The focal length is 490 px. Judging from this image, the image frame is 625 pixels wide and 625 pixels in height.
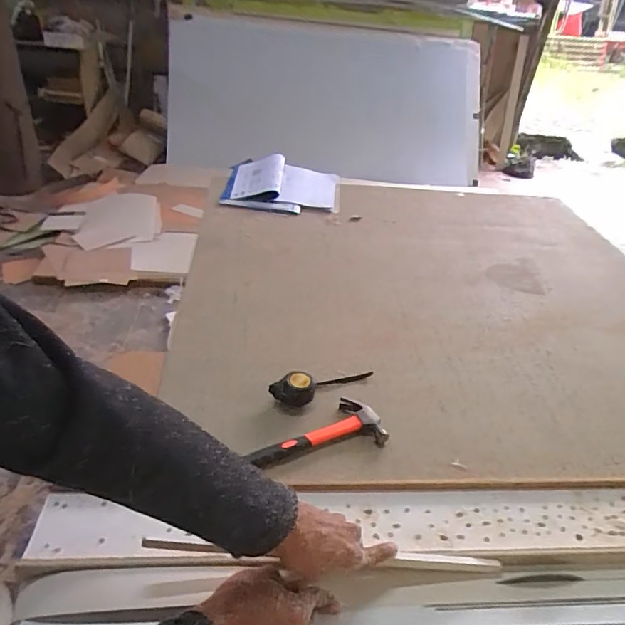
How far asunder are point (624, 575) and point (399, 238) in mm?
957

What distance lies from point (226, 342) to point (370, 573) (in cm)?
49.7

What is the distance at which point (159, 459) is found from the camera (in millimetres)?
391

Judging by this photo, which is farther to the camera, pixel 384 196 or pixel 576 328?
pixel 384 196

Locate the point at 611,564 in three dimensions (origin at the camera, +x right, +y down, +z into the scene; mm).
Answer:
(384, 322, 623)

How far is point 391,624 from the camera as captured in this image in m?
0.553

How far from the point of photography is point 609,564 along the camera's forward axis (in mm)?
623

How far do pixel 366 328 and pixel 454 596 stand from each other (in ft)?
1.656

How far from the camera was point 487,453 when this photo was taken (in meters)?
0.756

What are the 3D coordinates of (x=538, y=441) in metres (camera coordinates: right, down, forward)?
(0.362, 0.207, 0.778)

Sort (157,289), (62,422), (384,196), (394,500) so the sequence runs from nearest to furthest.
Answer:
1. (62,422)
2. (394,500)
3. (384,196)
4. (157,289)

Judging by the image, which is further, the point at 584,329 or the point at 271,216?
the point at 271,216

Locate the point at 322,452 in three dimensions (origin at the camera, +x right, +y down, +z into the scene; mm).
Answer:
(16, 214, 744)

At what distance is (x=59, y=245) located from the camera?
91.21 inches

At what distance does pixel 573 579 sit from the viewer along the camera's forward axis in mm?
604

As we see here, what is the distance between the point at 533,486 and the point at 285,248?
2.539ft

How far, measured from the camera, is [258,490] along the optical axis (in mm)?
462

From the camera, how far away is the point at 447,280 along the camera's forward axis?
114.6 cm

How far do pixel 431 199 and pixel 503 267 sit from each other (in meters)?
0.405

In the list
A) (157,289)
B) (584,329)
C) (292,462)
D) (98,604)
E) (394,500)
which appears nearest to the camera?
(98,604)

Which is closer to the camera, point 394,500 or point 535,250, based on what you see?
point 394,500

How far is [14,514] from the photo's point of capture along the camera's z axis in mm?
1407

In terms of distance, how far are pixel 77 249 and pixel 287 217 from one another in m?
1.455
